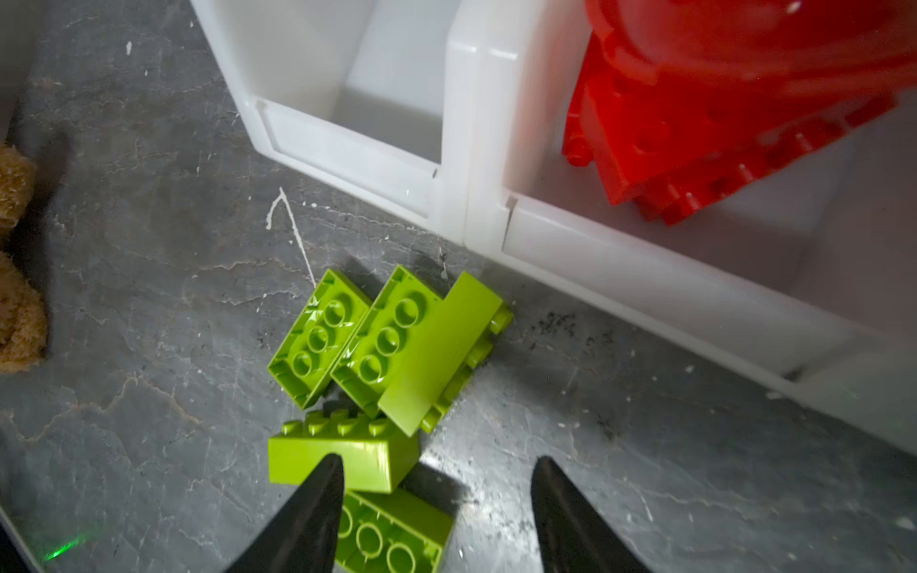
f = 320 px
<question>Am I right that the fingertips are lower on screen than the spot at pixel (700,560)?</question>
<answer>no</answer>
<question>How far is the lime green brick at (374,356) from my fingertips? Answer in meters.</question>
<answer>0.071 meters</answer>
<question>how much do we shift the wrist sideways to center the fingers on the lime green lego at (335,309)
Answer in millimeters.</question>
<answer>left: 53 millimeters</answer>
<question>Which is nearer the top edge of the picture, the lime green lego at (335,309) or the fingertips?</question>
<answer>the lime green lego at (335,309)</answer>
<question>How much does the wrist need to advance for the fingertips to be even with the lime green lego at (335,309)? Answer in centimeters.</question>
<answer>8.5 centimeters</answer>
